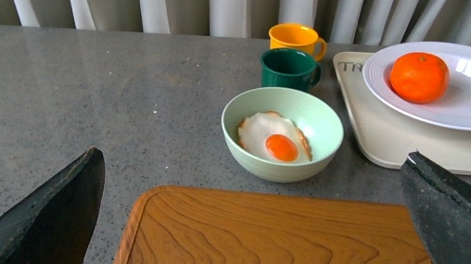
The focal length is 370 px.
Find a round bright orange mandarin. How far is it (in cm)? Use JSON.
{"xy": [419, 74], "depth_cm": 48.8}
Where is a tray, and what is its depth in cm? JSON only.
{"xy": [387, 134], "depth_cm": 47.1}
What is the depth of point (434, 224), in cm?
8.6
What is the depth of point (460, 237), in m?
0.08
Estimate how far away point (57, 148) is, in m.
0.44
